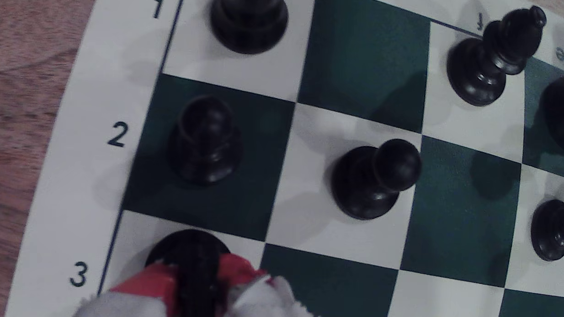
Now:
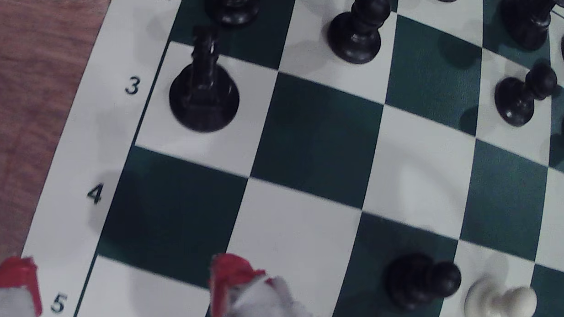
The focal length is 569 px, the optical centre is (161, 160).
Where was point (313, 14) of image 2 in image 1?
[313, 152]
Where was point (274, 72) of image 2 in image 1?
[260, 244]
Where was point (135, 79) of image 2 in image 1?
[82, 266]
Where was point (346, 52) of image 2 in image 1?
[355, 208]
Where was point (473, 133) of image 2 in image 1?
[502, 282]
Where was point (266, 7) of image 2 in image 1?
[251, 148]
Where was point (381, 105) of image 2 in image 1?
[395, 271]
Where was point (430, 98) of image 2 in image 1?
[458, 249]
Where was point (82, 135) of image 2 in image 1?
out of view
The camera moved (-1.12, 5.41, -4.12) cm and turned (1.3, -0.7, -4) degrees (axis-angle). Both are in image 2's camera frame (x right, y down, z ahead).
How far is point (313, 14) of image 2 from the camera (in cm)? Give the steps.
Match in image 1: (313, 152)
Lens distortion: too large to triangulate
Estimated depth ≈ 18.2 cm
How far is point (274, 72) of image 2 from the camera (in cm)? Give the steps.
Match in image 1: (260, 244)
Lens distortion: small
Corrected for the turn = (260, 244) rotated by (-1.3, 0.7, 4) degrees = (261, 264)
Shift in y = 264 − 72 = 192 px
Pixels from centre = 264 − 160 = 104 px
Depth = (focal length × move down − pixels from centre × move ahead) / shift = (569 × 5.41 − 104 × (-4.12)) / 192 = (3078.29 − (-428.48)) / 192 = 3506.77 / 192 = 18.3 cm
